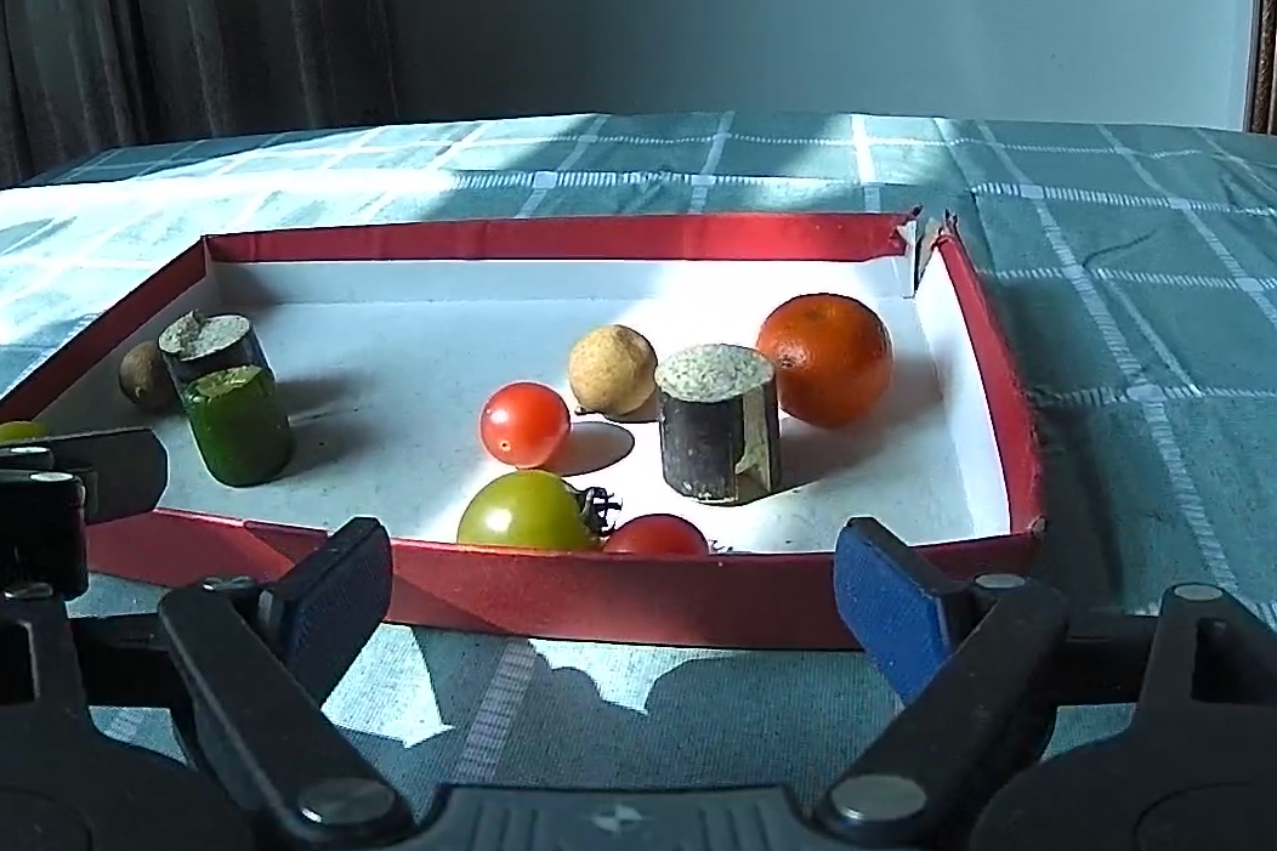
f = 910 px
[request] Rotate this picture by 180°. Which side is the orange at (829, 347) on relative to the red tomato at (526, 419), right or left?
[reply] left
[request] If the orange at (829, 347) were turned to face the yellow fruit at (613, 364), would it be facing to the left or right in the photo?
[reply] left
